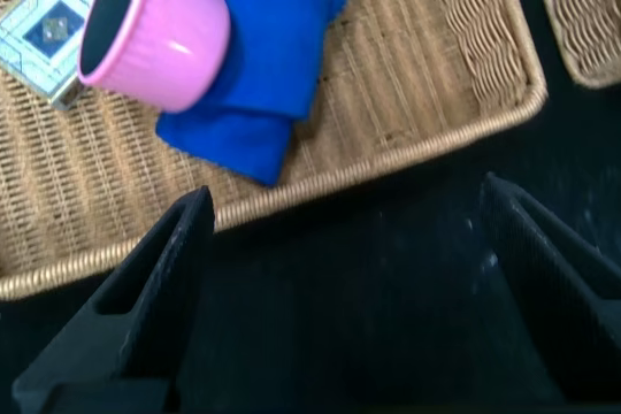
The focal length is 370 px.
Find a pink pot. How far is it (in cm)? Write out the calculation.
Pixel: (155, 40)
Edge pixels: (79, 55), (224, 55)
Span in pixels = 224 - 79 = 145 px
Actual span ≈ 7.8 cm
Depth = focal length · actual span / span in pixels = 370 · 7.8 / 145 = 19.9 cm
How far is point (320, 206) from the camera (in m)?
0.28
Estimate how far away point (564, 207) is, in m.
0.31
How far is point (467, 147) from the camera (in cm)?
30.5
